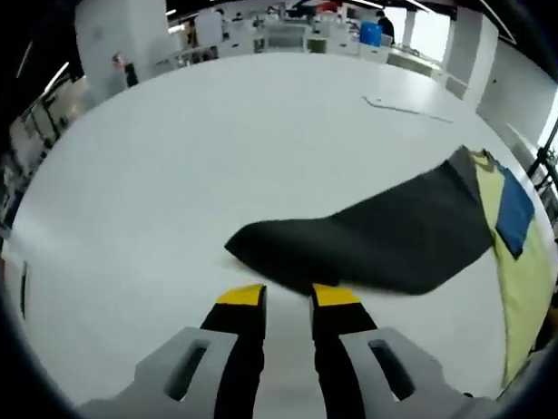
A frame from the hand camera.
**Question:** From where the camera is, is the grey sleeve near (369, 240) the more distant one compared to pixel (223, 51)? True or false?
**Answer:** False

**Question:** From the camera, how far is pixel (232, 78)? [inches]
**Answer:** Roughly 16.3 in from the viewpoint.

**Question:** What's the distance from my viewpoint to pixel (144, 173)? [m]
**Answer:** It's roughly 0.213 m from the lens.

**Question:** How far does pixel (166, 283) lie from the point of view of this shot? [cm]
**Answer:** Close to 13.4 cm.

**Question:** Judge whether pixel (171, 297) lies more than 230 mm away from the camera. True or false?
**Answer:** False

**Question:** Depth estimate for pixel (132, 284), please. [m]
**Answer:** Estimated at 0.130 m.

